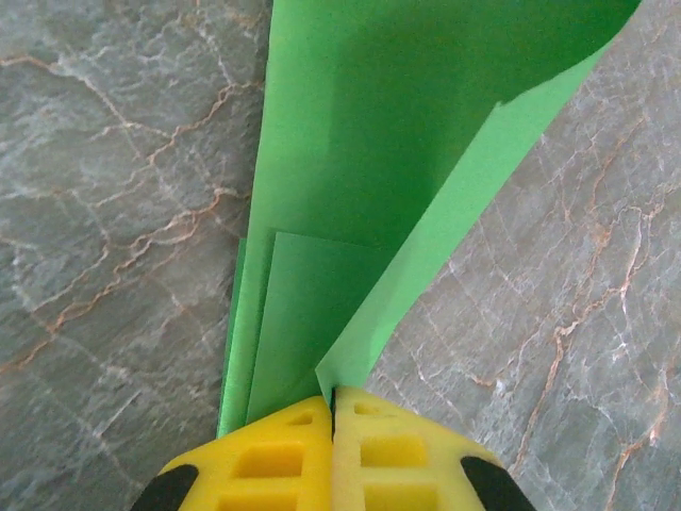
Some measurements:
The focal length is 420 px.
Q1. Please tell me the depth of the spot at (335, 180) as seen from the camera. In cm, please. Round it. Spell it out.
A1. nine centimetres

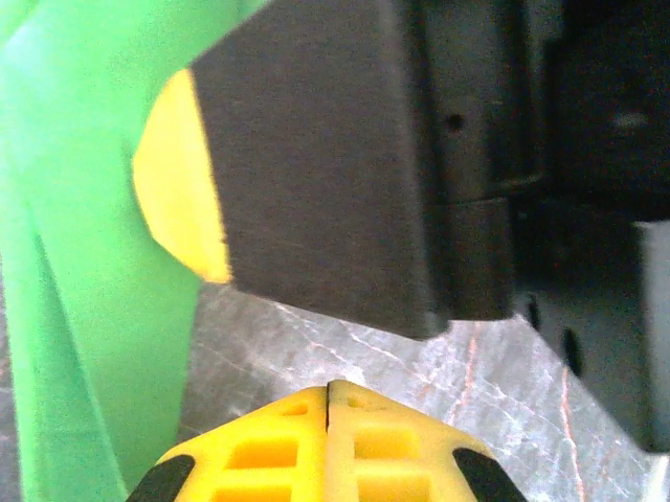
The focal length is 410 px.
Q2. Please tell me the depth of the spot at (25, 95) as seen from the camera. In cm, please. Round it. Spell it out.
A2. nine centimetres

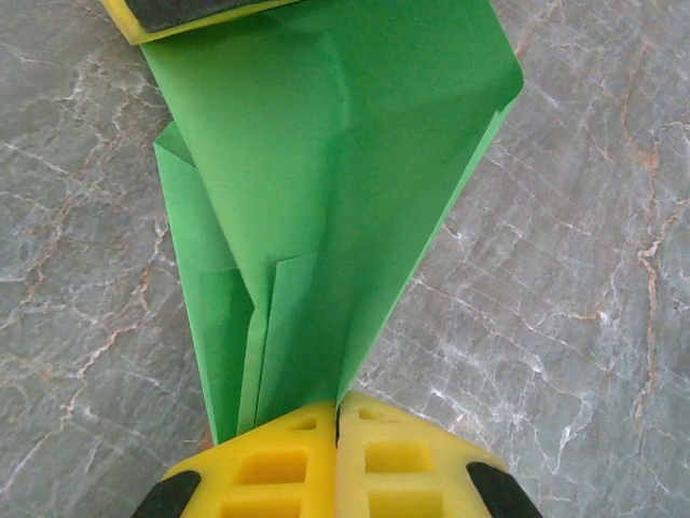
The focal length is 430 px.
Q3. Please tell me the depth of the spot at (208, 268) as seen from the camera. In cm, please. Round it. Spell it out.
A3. ten centimetres

